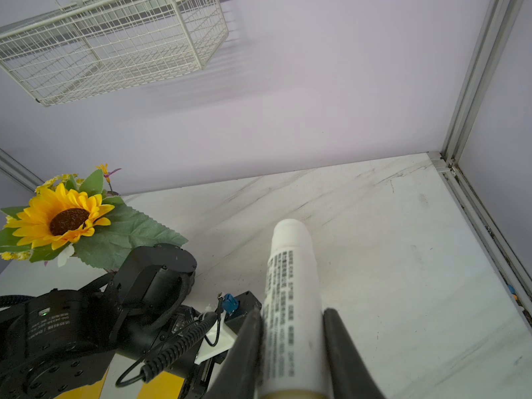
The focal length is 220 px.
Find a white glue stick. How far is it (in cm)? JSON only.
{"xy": [295, 374], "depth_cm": 6.3}
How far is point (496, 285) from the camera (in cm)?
34.5
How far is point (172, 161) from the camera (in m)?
0.62
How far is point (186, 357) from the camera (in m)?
0.26
